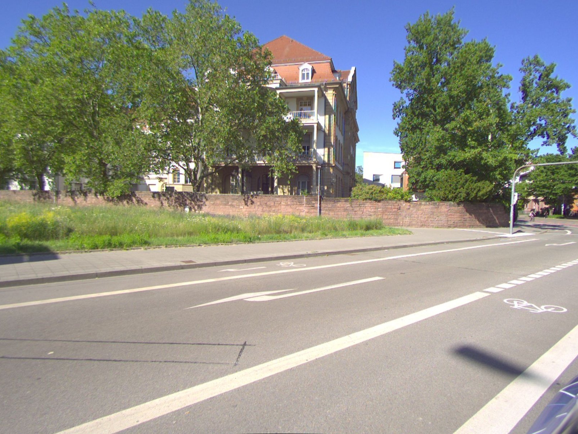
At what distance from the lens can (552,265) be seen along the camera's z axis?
10.8 meters

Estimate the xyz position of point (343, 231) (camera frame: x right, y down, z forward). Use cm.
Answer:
(287, 73, 1877)

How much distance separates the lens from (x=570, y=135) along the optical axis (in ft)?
101

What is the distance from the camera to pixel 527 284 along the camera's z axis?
25.9 feet

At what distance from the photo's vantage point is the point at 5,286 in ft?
22.5

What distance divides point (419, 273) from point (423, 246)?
8074 millimetres

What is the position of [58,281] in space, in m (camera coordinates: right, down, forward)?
(-4.81, 1.29, 7.42)

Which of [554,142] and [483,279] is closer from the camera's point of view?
[483,279]

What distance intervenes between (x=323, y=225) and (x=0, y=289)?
49.4ft

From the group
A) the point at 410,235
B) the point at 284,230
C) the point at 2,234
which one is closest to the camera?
the point at 2,234

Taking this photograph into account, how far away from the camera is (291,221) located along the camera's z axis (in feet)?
63.5

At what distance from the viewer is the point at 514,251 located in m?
14.7

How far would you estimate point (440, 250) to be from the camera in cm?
1486

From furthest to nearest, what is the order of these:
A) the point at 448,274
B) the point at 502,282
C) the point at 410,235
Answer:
the point at 410,235 > the point at 448,274 > the point at 502,282

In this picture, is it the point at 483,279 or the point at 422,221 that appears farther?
the point at 422,221

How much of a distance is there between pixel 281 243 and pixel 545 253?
33.8 feet

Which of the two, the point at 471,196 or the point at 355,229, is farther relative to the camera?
the point at 471,196

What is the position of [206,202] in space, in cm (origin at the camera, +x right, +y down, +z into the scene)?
(-746, -123, 3215)

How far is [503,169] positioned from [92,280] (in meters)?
33.7

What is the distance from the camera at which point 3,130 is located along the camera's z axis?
31.9 meters

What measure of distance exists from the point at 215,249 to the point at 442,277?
273 inches

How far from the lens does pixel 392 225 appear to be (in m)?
25.0

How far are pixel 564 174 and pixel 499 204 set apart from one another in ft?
181
